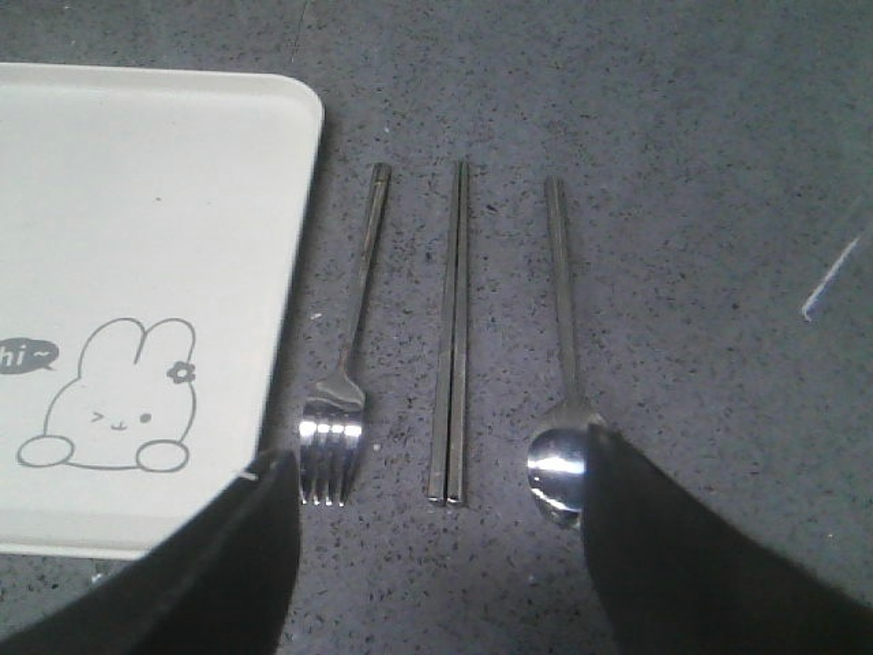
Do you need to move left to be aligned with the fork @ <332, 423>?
yep
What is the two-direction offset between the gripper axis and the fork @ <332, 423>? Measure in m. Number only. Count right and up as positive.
(-0.045, -0.070)
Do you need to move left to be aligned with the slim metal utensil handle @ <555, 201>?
nope
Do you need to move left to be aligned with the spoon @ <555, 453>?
nope
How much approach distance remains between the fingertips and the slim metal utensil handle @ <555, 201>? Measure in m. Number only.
0.248
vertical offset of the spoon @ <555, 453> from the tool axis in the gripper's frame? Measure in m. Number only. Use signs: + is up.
-0.079
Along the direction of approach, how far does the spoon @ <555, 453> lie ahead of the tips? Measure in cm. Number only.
13.8
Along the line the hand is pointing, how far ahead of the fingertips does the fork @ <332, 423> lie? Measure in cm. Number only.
14.6
